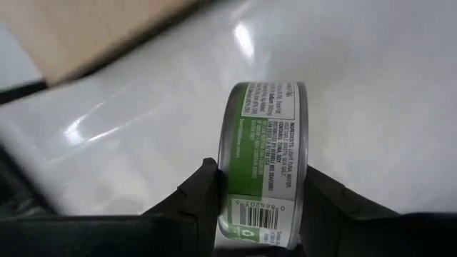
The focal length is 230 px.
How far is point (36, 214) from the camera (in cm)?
37.5
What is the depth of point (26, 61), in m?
0.271
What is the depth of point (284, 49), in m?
0.190
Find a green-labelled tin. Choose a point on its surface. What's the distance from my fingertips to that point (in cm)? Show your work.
Where the fingertips would meet: at (252, 171), depth ≈ 11.0 cm
Green-labelled tin: at (264, 160), depth ≈ 8.4 cm
Ahead = object depth - fingertip depth = 8.4 - 11.0 = -2.6 cm
Right of the fingertips ≈ 0.2 cm
Down from the fingertips ≈ -0.8 cm
Straight-line distance = sqrt(ahead^2 + right^2 + down^2) = sqrt((-2.6)^2 + 0.2^2 + (-0.8)^2) = 2.7 cm
